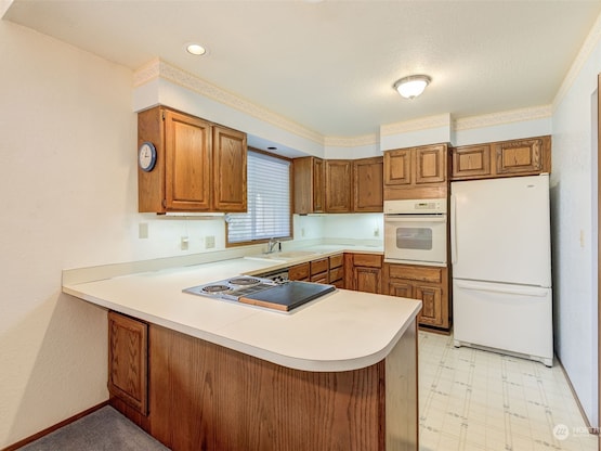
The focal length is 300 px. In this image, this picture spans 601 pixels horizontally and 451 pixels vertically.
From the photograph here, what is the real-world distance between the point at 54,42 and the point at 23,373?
194 cm

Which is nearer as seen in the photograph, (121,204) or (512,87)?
(121,204)

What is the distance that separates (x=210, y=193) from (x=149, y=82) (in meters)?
0.88

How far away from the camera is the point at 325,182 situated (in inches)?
160

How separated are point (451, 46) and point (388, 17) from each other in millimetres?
561

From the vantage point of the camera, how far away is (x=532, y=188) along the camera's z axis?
2.79 m

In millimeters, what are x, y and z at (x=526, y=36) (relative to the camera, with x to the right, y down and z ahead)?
(1360, -1142, 1903)

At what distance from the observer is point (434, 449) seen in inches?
68.5

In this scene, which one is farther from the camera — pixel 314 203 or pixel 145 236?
pixel 314 203

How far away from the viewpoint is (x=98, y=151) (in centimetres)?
197

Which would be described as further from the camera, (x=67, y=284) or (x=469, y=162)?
(x=469, y=162)

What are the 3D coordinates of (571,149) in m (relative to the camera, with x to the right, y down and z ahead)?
(2.00, -0.57, 2.36)

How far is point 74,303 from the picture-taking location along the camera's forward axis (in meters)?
1.85

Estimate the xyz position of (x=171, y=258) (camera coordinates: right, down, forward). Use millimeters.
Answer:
(-1058, 269, 2422)

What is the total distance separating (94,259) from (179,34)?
4.98 feet

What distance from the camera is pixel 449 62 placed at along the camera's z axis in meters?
2.19

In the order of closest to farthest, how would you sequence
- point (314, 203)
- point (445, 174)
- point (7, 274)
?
1. point (7, 274)
2. point (445, 174)
3. point (314, 203)

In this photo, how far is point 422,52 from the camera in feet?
6.70

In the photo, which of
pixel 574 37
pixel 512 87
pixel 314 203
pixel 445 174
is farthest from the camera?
pixel 314 203

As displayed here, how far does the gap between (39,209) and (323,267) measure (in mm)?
2486

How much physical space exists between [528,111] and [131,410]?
13.9 ft

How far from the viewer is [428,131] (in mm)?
3374

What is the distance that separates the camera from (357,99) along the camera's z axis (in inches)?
111
